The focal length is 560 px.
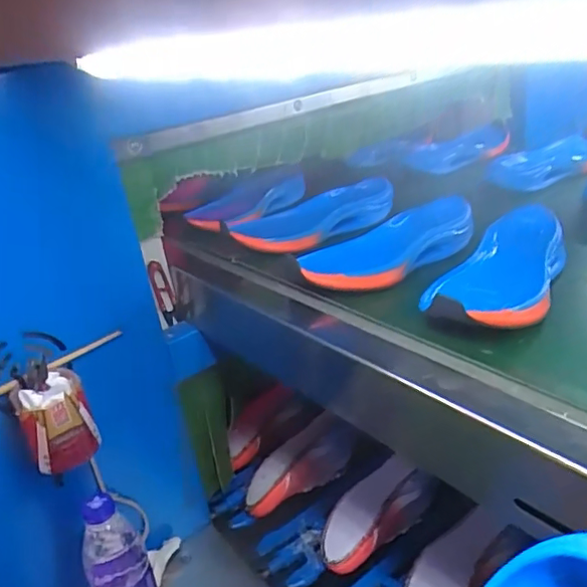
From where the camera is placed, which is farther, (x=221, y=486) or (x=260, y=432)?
(x=260, y=432)

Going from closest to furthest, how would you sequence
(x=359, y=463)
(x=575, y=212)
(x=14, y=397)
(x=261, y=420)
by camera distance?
(x=14, y=397), (x=575, y=212), (x=359, y=463), (x=261, y=420)

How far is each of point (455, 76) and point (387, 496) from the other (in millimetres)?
649

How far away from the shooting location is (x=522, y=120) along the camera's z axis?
3.480ft

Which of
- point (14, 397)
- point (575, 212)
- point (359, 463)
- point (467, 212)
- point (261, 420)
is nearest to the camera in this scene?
point (14, 397)

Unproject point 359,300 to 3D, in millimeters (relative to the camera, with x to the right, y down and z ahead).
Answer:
(66, 7, 568)

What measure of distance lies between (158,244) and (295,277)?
17.6cm

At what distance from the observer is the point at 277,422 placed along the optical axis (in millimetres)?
995

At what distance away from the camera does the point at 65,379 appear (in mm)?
579

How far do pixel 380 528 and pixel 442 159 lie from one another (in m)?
0.565

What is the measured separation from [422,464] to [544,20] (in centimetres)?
70.8

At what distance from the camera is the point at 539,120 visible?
106.6cm

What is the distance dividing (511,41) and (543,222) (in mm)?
446

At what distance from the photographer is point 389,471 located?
0.799 meters

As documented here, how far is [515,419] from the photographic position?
1.217ft

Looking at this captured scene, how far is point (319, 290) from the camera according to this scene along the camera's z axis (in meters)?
0.579

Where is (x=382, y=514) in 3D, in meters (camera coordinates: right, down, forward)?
(0.119, 0.295, 0.755)

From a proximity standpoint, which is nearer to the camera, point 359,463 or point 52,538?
point 52,538

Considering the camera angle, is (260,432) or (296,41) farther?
(260,432)

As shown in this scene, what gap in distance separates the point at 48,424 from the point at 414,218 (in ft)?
1.437

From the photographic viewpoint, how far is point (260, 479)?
33.55 inches

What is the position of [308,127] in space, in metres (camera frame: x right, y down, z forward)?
(0.019, -0.222, 0.752)

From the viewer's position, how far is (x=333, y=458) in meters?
0.874
